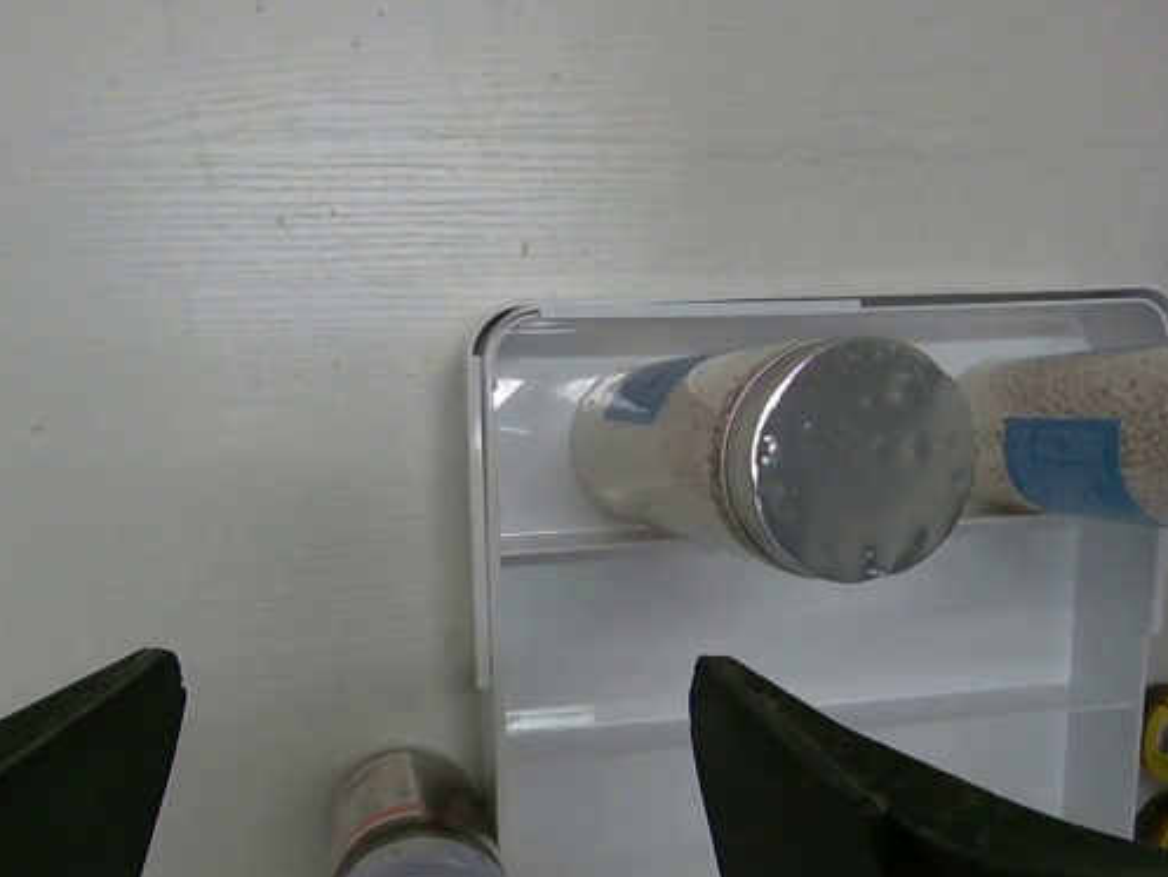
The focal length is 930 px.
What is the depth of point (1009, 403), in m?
0.33
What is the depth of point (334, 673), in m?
0.36
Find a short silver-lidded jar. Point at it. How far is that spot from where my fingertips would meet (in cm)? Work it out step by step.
Where the fingertips would meet: pixel (430, 674), depth ≈ 14.9 cm
Short silver-lidded jar: pixel (819, 457), depth ≈ 20.8 cm
Ahead = object depth − fingertip depth = 20.8 − 14.9 = 5.9 cm
Right of the fingertips ≈ 8.6 cm
Down from the fingertips ≈ -4.2 cm
Total distance = √(ahead² + right² + down²) = √(5.9² + 8.6² + (-4.2)²) = 11.2 cm
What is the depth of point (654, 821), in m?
0.38
